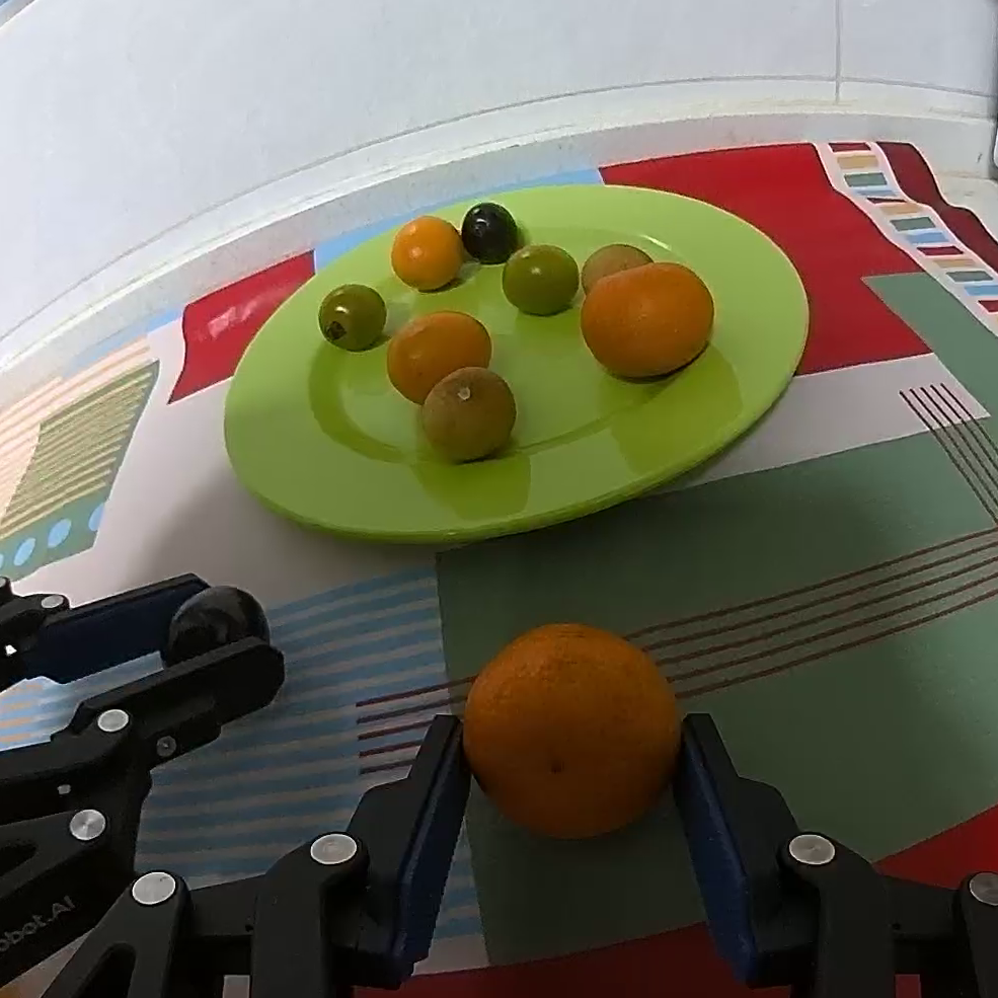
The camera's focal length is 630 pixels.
the orange at 569,714 broader than 2 centimetres
True or false?
Answer: true
Quick one: depth of the green plate? Spell it out.
Answer: twenty centimetres
Estimate how far from the lens the orange at 569,714 is. Spell it out.
Answer: ten centimetres
